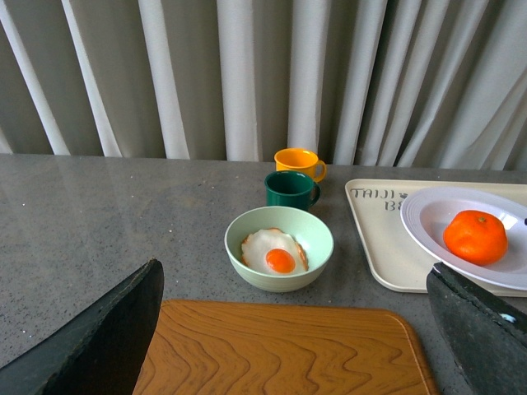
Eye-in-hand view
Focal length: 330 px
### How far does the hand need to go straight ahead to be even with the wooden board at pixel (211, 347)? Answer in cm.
12.5cm

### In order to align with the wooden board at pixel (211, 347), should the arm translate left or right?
left

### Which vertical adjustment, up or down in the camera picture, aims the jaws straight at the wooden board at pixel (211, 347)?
down

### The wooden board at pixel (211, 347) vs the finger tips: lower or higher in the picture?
lower

